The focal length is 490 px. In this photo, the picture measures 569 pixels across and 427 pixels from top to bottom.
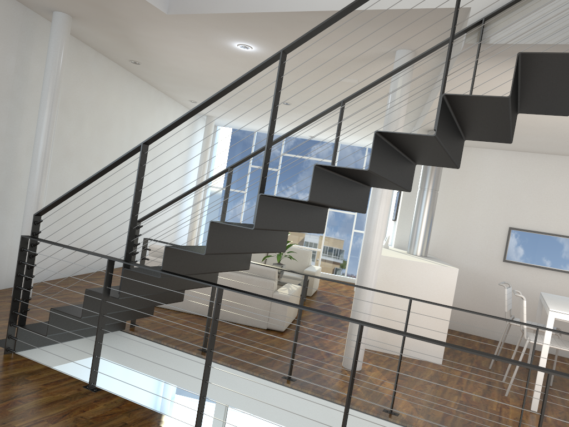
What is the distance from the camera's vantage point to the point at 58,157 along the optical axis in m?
4.81

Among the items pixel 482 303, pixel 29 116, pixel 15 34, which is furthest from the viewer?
pixel 482 303

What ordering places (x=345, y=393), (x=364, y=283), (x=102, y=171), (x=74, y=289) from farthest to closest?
(x=74, y=289) → (x=364, y=283) → (x=345, y=393) → (x=102, y=171)

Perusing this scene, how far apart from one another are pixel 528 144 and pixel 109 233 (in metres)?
4.88

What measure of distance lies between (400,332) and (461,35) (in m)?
2.00

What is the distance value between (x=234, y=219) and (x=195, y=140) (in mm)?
1664

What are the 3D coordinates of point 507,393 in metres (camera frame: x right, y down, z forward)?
(1.66, 1.25, 3.67)

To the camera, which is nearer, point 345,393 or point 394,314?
point 345,393

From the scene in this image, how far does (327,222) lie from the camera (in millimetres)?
8834

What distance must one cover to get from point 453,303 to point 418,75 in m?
2.97

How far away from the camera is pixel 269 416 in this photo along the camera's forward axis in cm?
322

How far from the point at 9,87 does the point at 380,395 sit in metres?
3.74

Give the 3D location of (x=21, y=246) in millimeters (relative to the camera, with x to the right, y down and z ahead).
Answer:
(-1534, 118, 2872)

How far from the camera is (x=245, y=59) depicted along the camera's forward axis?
4.54m

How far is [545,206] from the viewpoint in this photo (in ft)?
18.2

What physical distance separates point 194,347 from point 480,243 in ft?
12.4

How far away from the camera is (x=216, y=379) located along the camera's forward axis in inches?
134

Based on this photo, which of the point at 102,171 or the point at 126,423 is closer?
the point at 126,423

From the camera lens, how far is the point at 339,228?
883 cm

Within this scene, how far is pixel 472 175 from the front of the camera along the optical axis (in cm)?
590

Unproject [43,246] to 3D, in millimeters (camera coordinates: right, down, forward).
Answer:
(-2354, 191, 4803)

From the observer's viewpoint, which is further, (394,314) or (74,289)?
(74,289)

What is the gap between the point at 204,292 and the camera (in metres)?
4.55
